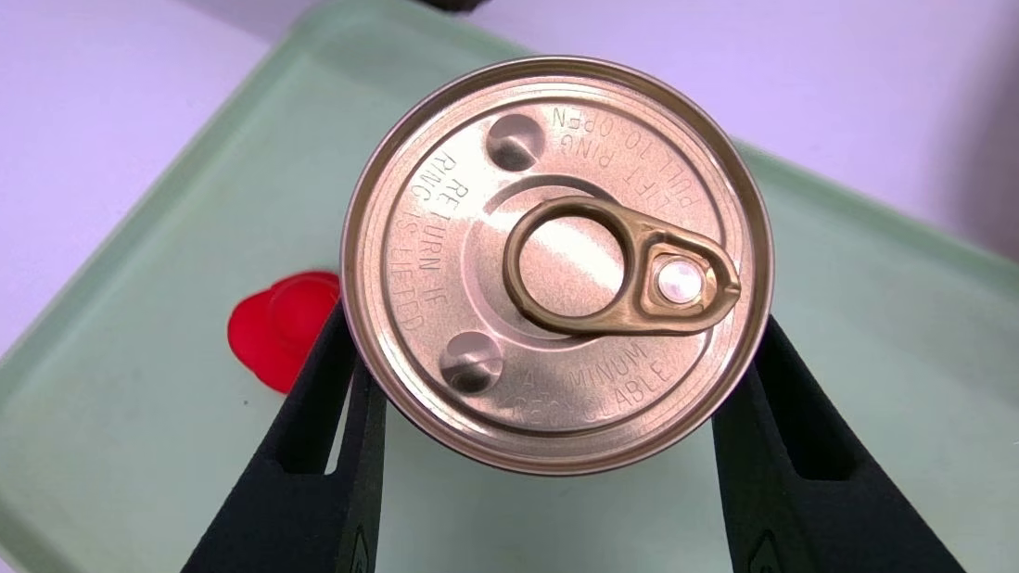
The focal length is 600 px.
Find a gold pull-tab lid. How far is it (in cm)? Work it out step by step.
Location: (682, 286)
Opposite edges: (502, 264), (733, 266)
Size in the image = √((733 − 502)² + (266 − 264)²) = 231 px
Actual size ≈ 3.6 cm
Depth = focal length × actual size / size in the image = 600 × 3.6 / 231 = 9.4 cm
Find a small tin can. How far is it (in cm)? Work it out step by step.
Location: (559, 234)
Opposite edges: (341, 266), (771, 266)
Size in the image = 771 − 341 = 430 px
Actual size ≈ 6.9 cm
Depth = focal length × actual size / size in the image = 600 × 6.9 / 430 = 9.6 cm
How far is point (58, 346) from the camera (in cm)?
24.4
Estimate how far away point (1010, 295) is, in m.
0.21
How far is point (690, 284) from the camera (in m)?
0.09
